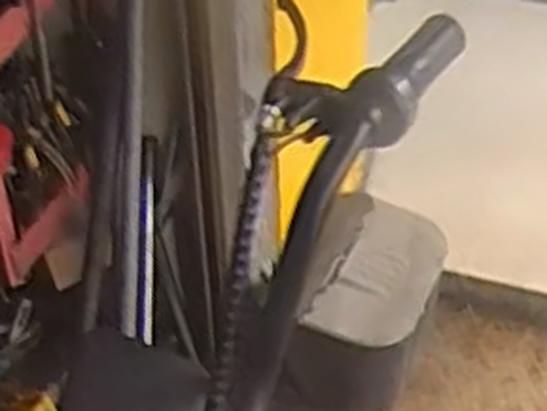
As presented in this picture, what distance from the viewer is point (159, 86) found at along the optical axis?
1632mm

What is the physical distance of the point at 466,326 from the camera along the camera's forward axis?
188.9 cm

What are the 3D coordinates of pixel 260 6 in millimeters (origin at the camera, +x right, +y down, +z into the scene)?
(-18, -278, 1528)

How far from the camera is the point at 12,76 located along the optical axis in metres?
1.464

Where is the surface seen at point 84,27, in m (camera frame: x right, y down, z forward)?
(-0.253, -0.238, 1.479)

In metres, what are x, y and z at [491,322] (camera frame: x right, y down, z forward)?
(0.389, 0.210, 1.899)

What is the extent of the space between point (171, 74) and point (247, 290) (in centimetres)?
99.8

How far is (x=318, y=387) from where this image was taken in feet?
5.657

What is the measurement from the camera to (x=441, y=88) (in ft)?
7.150

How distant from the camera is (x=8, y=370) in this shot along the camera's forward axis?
1.654 m

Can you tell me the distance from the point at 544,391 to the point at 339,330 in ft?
1.290

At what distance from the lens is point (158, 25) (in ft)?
5.109

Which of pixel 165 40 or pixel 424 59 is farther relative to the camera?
pixel 165 40

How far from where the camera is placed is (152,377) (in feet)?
2.119

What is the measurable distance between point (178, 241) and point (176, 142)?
0.568ft

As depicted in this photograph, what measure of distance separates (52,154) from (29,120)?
55mm

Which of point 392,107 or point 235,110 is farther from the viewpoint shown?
point 235,110

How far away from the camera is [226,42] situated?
1.571m

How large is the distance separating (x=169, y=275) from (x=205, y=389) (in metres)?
1.132

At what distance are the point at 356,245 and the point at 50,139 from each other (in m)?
0.547

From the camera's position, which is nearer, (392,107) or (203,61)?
(392,107)
